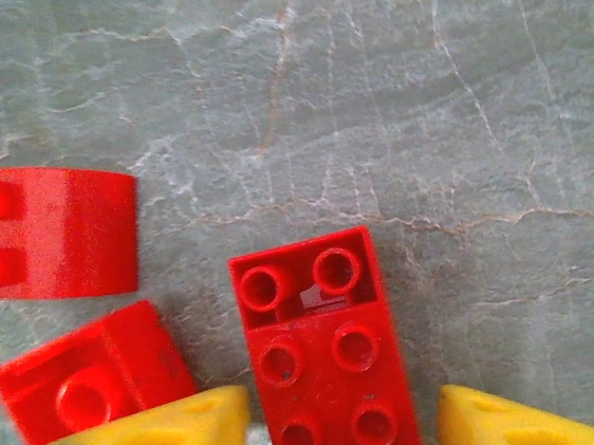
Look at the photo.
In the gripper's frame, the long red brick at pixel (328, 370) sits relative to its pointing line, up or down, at 1.3 cm up.
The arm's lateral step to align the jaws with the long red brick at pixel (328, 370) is 0.3 cm left.
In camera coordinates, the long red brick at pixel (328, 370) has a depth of 8.6 cm.
